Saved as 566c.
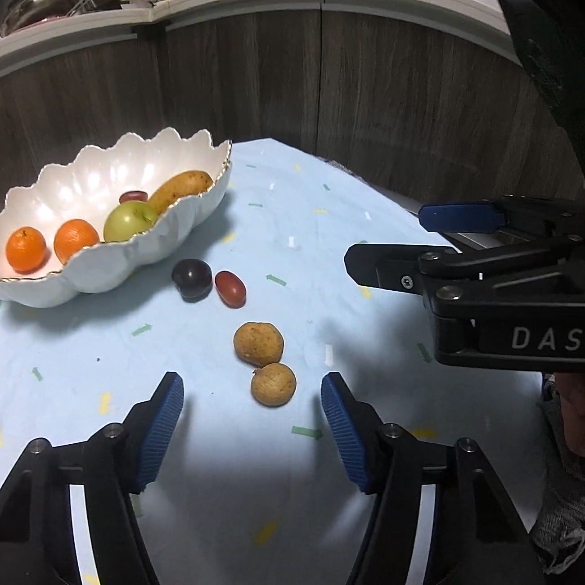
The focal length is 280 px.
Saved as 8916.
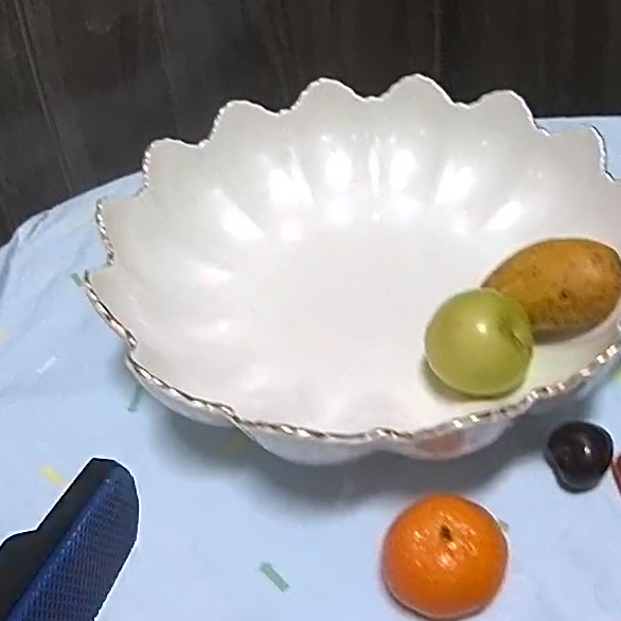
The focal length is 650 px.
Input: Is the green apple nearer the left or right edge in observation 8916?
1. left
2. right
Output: 2.
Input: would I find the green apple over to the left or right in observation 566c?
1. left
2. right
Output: 1.
